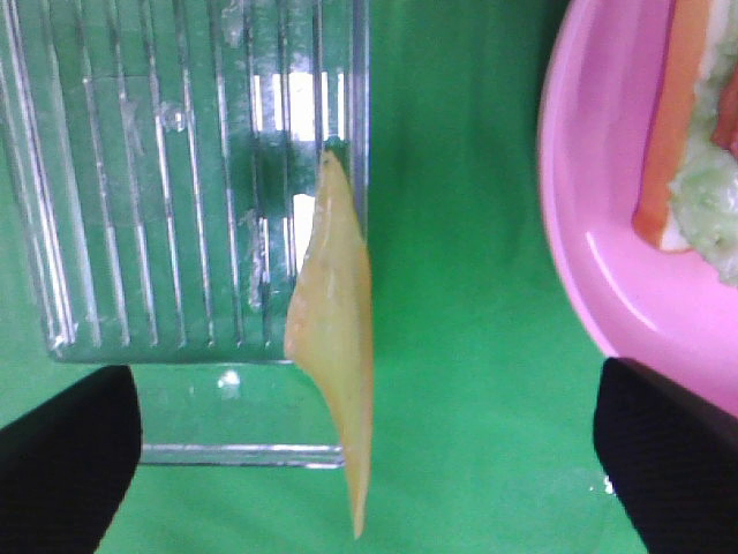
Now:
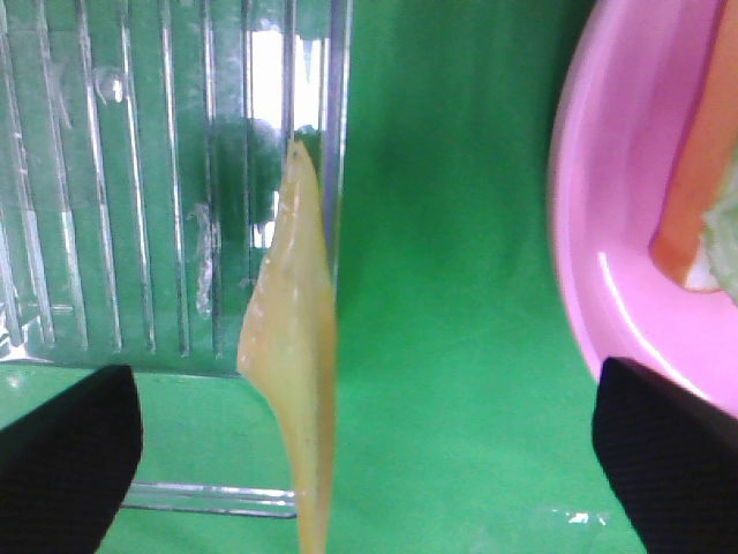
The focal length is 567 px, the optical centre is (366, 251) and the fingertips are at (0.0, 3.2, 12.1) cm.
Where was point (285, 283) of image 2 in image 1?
[323, 275]
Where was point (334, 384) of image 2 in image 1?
[371, 360]
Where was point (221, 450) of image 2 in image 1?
[276, 419]
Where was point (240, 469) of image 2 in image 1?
[293, 433]
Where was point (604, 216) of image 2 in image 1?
[591, 199]
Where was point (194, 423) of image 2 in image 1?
[250, 399]
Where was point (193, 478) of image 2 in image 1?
[254, 441]
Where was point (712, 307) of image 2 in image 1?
[687, 267]
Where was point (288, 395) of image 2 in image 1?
[331, 372]
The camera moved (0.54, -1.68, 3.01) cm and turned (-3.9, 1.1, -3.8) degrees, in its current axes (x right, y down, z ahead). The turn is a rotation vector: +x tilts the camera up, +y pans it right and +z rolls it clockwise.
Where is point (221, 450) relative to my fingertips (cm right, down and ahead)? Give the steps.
Same point in image 1: (276, 419)
Lens distortion: small
Corrected for the turn = (276, 419) rotated by (3.9, -1.1, 3.8) degrees = (257, 372)
Disparity in y = 372 - 450 = -78 px
Pixels from centre = 372 - 251 = 121 px
Depth = (focal length × move down - pixels from centre × move ahead) / disparity = (567 × (-1.68) - 121 × 3.01) / (-78) = (-952.56 - 364.21) / (-78) = -1316.77 / (-78) = 16.9 cm
Right of the camera = (x - centre x) × depth / focal length = (221 - 366) × 16.9 / 567 = -4.3 cm
Down from the camera = (y - centre y) × depth / focal length = (450 - 251) × 16.9 / 567 = 5.9 cm
From the fingertips = (right, down, depth) - fingertips = (-4.3, 5.9, 16.9) - (0.0, 3.2, 12.1) = (-4.3, 2.7, 4.8) cm
Between the fingers? no
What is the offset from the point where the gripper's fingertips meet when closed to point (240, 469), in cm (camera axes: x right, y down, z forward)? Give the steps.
Same point in image 1: (293, 433)
Lens distortion: small
Corrected for the turn = (293, 433) rotated by (3.9, -1.1, 3.8) degrees = (273, 386)
Disparity in y = 386 - 469 = -83 px
Pixels from centre = 386 - 251 = 135 px
Depth = (focal length × move down - pixels from centre × move ahead) / disparity = (567 × (-1.68) - 135 × 3.01) / (-83) = (-952.56 - 406.35) / (-83) = -1358.91 / (-83) = 16.4 cm
Right of the camera = (x - centre x) × depth / focal length = (240 - 366) × 16.4 / 567 = -3.6 cm
Down from the camera = (y - centre y) × depth / focal length = (469 - 251) × 16.4 / 567 = 6.3 cm
From the fingertips = (right, down, depth) - fingertips = (-3.6, 6.3, 16.4) - (0.0, 3.2, 12.1) = (-3.6, 3.1, 4.3) cm
Between the fingers? no
